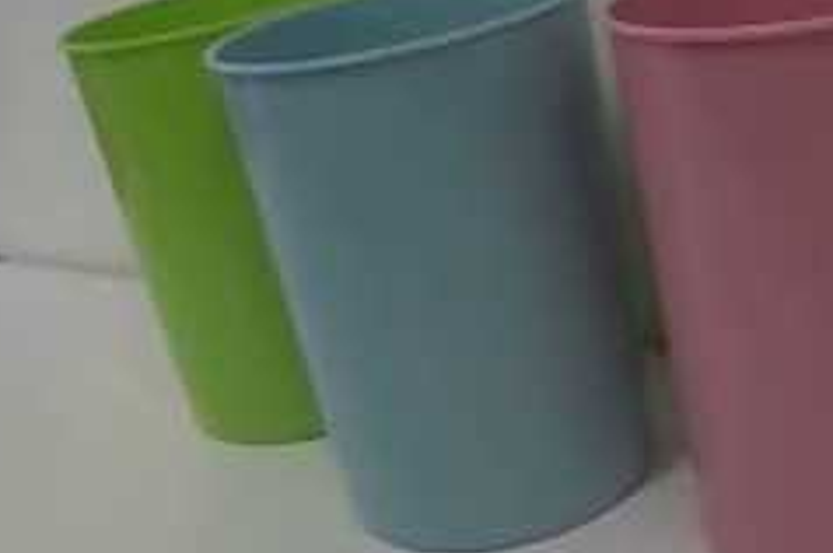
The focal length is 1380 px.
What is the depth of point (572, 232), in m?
0.564
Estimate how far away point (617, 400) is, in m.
0.608
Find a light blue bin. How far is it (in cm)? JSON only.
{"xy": [439, 222], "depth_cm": 53.6}
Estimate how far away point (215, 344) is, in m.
0.718
